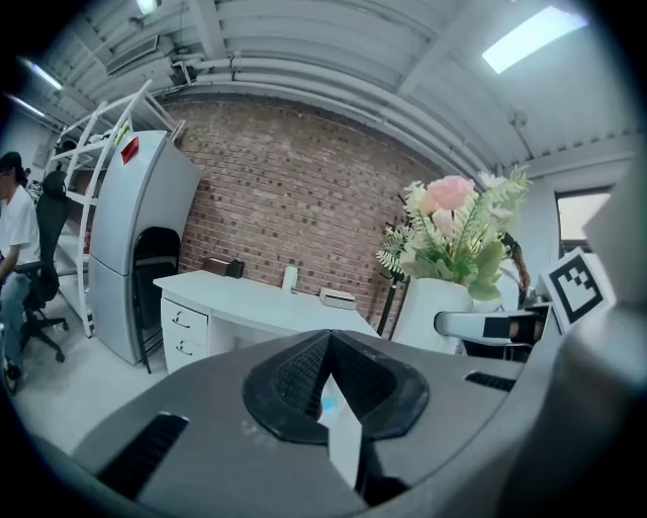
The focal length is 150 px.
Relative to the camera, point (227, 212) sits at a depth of one hundred nine centimetres.
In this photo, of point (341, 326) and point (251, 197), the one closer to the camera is point (341, 326).
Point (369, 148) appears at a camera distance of one hundred thirty centimetres.
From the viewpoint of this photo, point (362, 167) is one hundred twenty-nine centimetres away.
